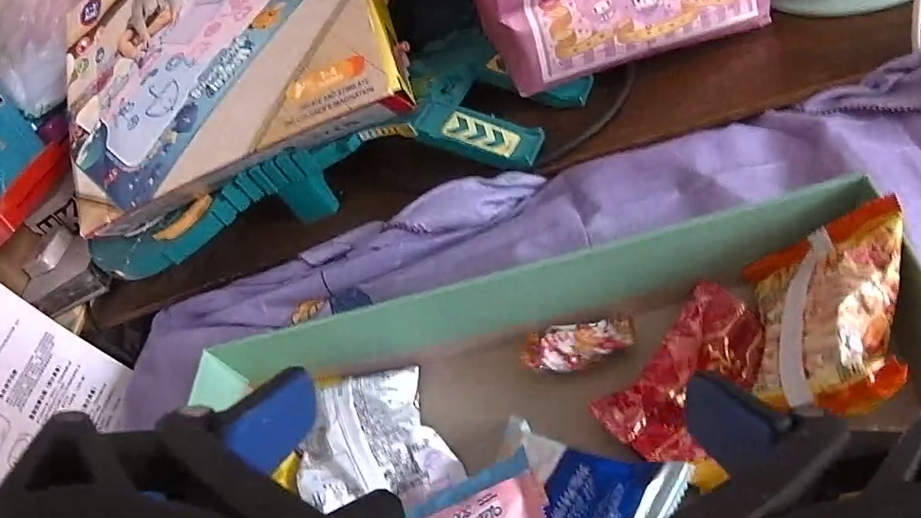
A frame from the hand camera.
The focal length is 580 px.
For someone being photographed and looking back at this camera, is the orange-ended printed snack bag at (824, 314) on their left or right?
left

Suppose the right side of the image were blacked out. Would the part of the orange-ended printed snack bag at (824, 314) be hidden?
yes

